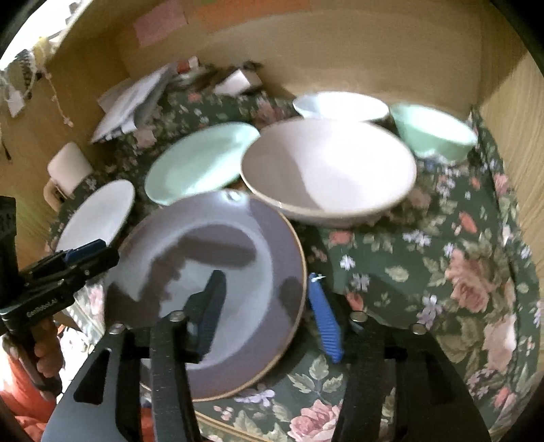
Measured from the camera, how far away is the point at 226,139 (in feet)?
1.069

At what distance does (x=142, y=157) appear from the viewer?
367 millimetres

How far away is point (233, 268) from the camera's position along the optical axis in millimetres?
177

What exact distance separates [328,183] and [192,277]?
166 millimetres

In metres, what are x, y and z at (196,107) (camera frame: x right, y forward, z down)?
(-0.115, 0.292, -0.194)

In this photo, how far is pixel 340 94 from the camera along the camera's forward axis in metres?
0.300

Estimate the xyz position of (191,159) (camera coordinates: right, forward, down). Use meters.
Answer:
(-0.121, 0.314, -0.107)

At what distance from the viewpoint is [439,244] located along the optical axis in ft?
0.473

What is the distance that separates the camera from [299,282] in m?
0.138

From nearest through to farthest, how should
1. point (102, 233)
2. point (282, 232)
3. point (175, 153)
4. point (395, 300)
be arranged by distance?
1. point (395, 300)
2. point (282, 232)
3. point (102, 233)
4. point (175, 153)

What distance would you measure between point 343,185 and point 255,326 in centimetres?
16.0

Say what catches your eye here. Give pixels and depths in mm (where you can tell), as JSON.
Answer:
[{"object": "pink bowl", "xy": [326, 169], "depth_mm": 223}, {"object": "cloth", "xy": [442, 272], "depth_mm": 125}, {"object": "mint bowl", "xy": [435, 133]}, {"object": "white bowl", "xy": [340, 105], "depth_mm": 304}, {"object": "plate", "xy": [207, 270]}]

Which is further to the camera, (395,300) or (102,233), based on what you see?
(102,233)

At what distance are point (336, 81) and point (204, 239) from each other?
0.344 metres

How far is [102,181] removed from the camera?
1.059ft

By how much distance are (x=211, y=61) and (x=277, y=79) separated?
148 millimetres

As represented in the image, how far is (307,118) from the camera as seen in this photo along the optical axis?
0.721ft

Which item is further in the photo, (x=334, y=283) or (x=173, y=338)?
(x=334, y=283)
